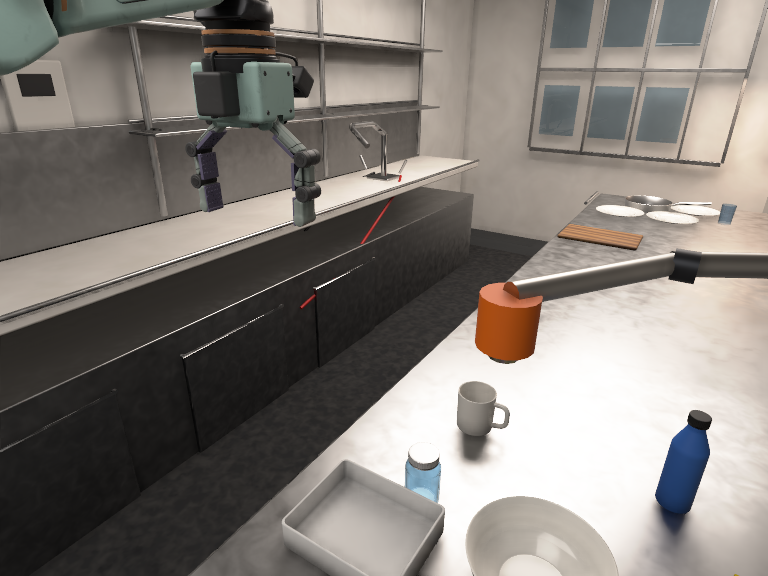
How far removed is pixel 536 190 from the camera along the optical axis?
505.3 cm

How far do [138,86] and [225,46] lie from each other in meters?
2.083

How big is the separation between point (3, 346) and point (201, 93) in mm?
1944

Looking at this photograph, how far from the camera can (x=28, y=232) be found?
194.5cm

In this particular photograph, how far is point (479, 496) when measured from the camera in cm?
93.0

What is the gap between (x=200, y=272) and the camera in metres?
2.545

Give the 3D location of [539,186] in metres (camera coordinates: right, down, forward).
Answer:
(1.592, -1.039, 5.023)

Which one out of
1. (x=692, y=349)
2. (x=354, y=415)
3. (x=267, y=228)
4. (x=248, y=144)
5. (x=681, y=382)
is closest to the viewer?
(x=681, y=382)

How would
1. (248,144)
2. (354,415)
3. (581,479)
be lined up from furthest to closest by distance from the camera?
(248,144), (354,415), (581,479)

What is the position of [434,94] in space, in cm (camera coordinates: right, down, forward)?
(46.6, -178.6, 452.8)

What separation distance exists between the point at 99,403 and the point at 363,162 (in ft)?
7.743

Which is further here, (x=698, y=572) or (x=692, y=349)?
(x=692, y=349)

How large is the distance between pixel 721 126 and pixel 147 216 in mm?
4398

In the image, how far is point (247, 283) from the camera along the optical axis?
241.9 cm

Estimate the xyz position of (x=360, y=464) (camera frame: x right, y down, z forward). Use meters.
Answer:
(-0.048, 0.361, 1.003)

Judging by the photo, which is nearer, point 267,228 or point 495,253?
point 267,228

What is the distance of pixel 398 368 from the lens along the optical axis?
9.412ft

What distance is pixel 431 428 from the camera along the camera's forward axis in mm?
1108

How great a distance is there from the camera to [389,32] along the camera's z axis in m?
3.727

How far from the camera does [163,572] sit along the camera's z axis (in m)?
1.683

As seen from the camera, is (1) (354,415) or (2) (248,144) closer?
(1) (354,415)

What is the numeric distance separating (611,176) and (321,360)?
3.409 meters

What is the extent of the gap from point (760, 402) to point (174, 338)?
6.330ft
